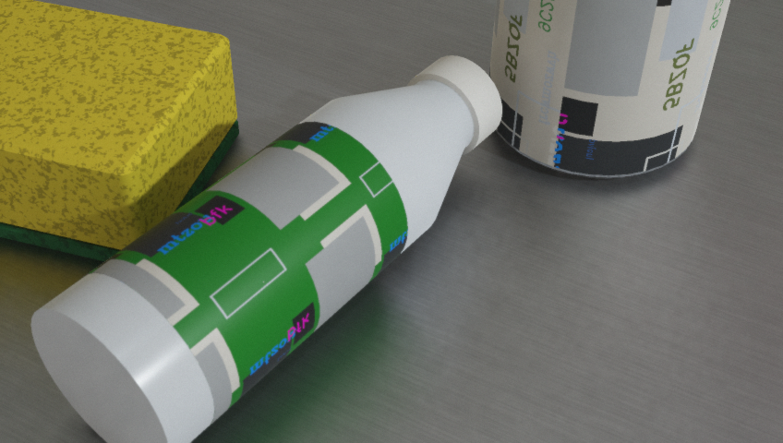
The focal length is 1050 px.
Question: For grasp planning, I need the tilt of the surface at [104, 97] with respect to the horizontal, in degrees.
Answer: About 0 deg.

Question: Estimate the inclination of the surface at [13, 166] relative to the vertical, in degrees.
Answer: About 0 deg.

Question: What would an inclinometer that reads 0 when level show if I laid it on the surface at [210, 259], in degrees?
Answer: About 18 deg.

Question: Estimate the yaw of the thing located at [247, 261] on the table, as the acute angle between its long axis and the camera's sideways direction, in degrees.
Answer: About 52 deg.

